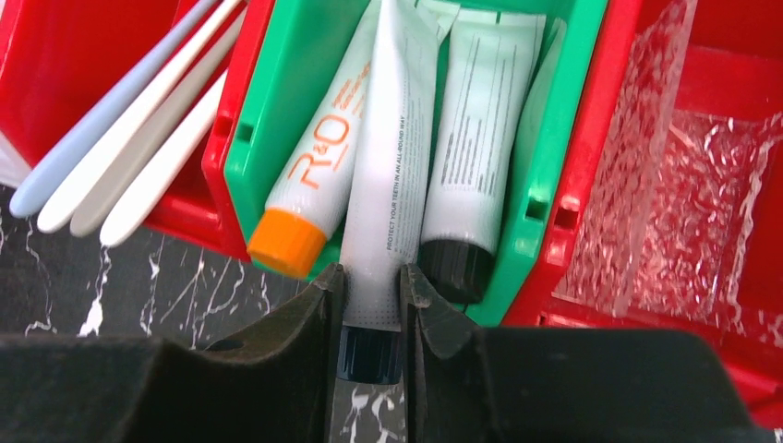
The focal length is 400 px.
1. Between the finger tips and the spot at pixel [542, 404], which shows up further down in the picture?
In the picture, the spot at pixel [542, 404] appears further down.
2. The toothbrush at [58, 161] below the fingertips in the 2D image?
No.
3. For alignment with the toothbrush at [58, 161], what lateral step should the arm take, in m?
Probably 0.150 metres to the left.
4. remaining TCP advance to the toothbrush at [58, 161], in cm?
6.4 centimetres along the approach axis.
